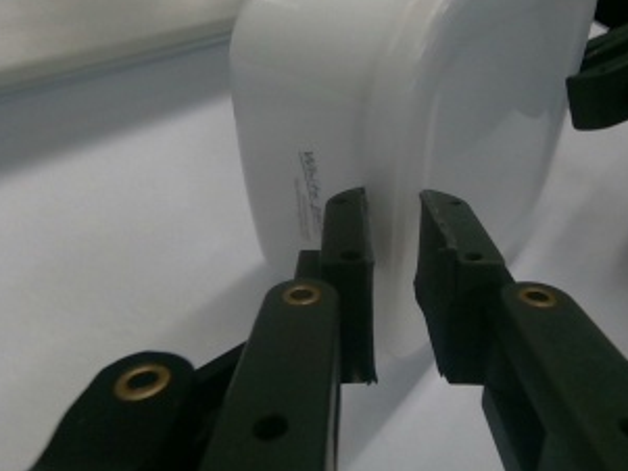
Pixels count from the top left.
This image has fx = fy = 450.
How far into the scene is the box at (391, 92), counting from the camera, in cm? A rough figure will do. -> 10 centimeters
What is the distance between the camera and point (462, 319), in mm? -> 79 millimeters
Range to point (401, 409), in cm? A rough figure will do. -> 16 centimeters
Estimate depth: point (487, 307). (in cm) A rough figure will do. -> 8 centimeters
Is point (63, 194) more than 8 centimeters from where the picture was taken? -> Yes
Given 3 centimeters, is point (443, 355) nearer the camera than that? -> No
